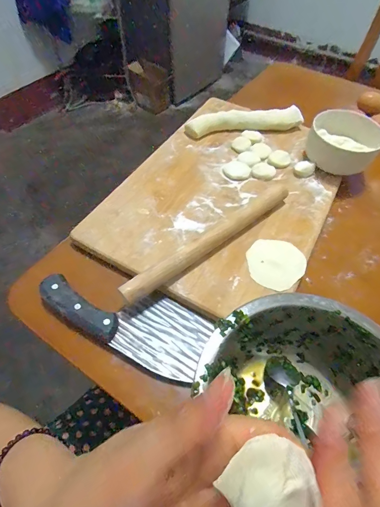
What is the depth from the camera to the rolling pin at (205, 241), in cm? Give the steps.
Edges: (123, 297), (288, 190)
Real size across the line of sight ≈ 25.4 cm
Apparent size = √((288 − 123)² + (297 − 190)²) = 197 px
Focal length ≈ 300 px
Distance from the camera = focal length × real size / apparent size = 300 × 25.4 / 197 = 38.7 cm
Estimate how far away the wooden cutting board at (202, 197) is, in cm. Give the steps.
Edges: (137, 168), (308, 258)
Real size across the line of sight ≈ 29.5 cm
Apparent size = √((308 − 137)² + (258 − 168)²) = 193 px
Distance from the camera = focal length × real size / apparent size = 300 × 29.5 / 193 = 45.9 cm
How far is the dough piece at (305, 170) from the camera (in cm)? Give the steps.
Edges: (293, 169), (315, 169)
Real size across the line of sight ≈ 3.5 cm
Apparent size = 315 − 293 = 22 px
Distance from the camera = focal length × real size / apparent size = 300 × 3.5 / 22 = 47.7 cm
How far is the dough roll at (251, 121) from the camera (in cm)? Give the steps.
Edges: (184, 127), (302, 116)
Real size across the line of sight ≈ 21.0 cm
Apparent size = √((302 − 184)² + (127 − 116)²) = 119 px
Distance from the camera = focal length × real size / apparent size = 300 × 21.0 / 119 = 52.9 cm
